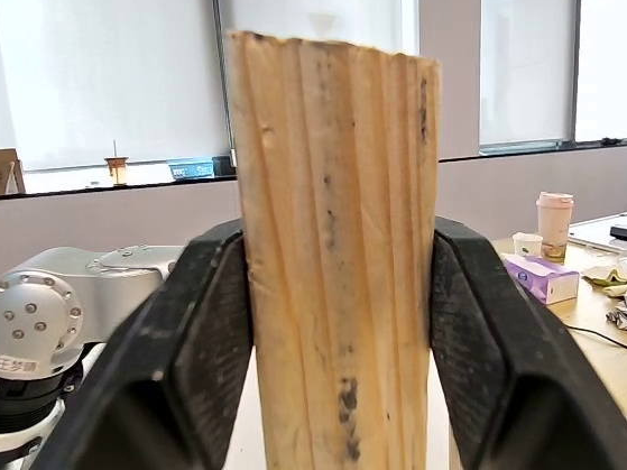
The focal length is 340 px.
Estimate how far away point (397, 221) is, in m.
0.074
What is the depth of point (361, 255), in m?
0.073
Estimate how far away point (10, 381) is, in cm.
21.1
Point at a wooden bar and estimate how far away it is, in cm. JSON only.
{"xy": [335, 119], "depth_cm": 6.8}
